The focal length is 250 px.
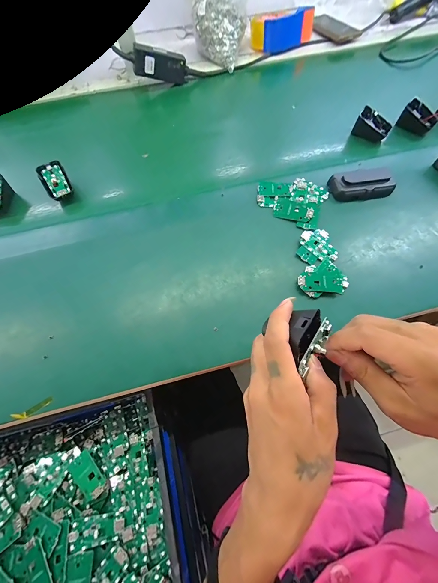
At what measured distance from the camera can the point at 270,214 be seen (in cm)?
42.6

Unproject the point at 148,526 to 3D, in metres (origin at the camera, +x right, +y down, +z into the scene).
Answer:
(-0.093, 0.313, 0.332)

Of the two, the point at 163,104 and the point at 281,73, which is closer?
the point at 163,104

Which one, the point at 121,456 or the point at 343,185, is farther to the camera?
the point at 343,185

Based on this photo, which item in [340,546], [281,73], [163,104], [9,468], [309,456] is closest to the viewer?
[309,456]

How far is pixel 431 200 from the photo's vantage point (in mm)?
446

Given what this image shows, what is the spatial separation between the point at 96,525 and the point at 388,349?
1.346 feet

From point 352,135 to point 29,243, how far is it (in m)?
0.644

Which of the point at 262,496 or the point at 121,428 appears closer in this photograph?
the point at 262,496

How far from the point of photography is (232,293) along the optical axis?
14.64 inches

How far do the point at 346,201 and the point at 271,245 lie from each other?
16.2 centimetres

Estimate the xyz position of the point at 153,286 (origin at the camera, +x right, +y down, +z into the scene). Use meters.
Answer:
(-0.099, -0.008, 0.379)

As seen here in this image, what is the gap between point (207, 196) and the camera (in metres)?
0.449

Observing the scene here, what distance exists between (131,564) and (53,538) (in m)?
0.104

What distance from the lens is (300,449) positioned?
16.8 cm

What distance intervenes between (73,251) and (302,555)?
51.8 centimetres

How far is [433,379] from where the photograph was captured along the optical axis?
16.3 cm

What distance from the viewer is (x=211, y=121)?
0.671 meters

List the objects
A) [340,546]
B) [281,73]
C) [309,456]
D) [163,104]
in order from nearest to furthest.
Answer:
[309,456] < [340,546] < [163,104] < [281,73]

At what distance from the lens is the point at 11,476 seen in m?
0.357

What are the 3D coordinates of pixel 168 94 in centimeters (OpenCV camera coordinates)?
(-12.7, -49.5, 62.6)

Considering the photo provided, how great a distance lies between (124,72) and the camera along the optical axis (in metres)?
0.623

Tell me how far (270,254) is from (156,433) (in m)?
0.314
